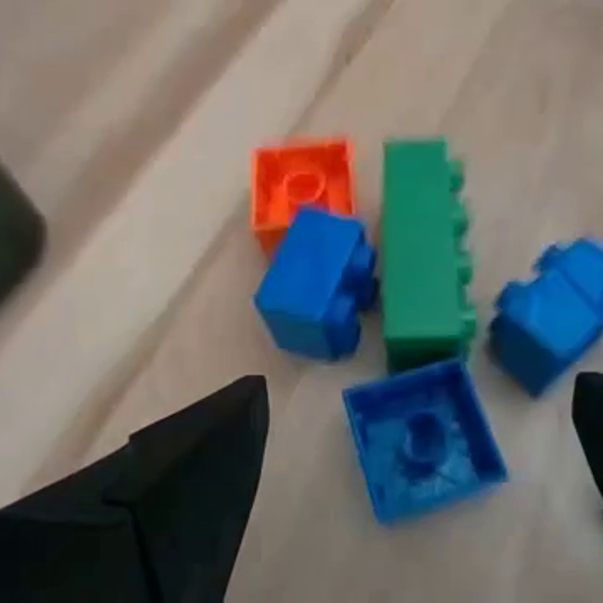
Q: The arm must reach the orange block at x=304, y=173, starting from the small blue block at x=560, y=309; which direction across the image is that, left or right? Answer in JSON.
A: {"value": "left"}
Q: From the camera's view, which side of the orange block at x=304, y=173 should you push, right or left, to slide it away from the small blue block at x=560, y=309? Answer in JSON.
A: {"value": "right"}
